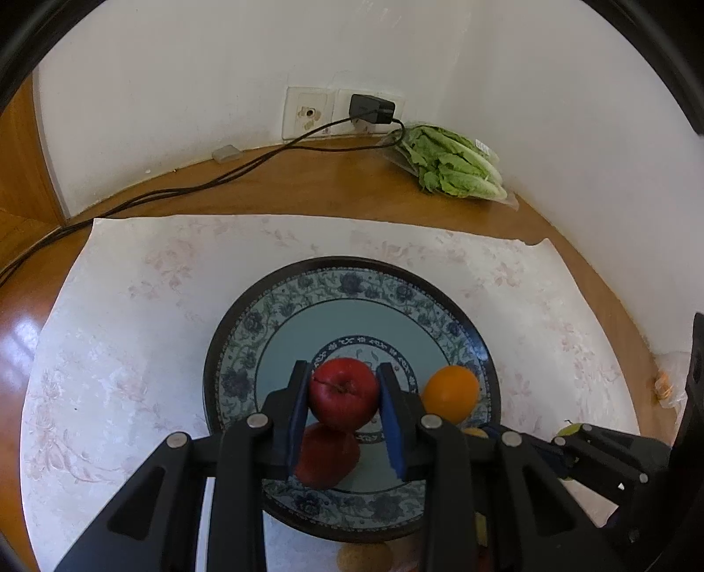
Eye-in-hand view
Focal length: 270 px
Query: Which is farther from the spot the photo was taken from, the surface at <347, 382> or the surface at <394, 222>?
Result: The surface at <394, 222>.
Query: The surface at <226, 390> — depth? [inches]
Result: 4.9 inches.
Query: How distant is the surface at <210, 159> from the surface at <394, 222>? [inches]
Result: 10.2 inches.
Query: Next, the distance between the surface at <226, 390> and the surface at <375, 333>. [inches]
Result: 3.9 inches.
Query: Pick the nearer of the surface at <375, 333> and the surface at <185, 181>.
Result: The surface at <375, 333>.
